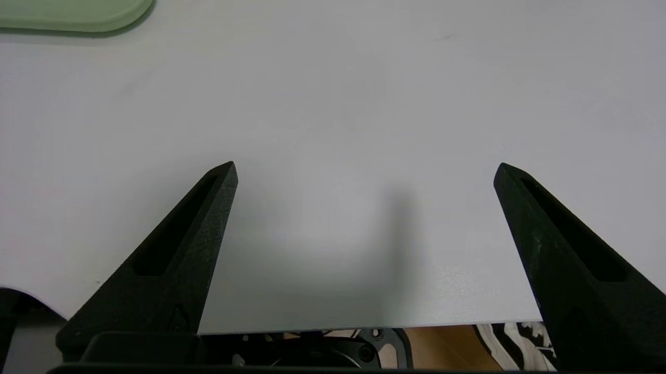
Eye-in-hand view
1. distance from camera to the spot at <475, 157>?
20.3 centimetres
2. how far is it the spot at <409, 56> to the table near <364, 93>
4.5 centimetres
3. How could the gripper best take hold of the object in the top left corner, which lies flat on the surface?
Move over to it and close the fingers on its rounded edge, taking care not to press down hard on the surface.
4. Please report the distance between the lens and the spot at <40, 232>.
16.3 centimetres
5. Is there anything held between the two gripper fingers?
No, there is nothing between the fingers.
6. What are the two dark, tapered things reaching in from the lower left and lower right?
They are the fingers of the gripper.
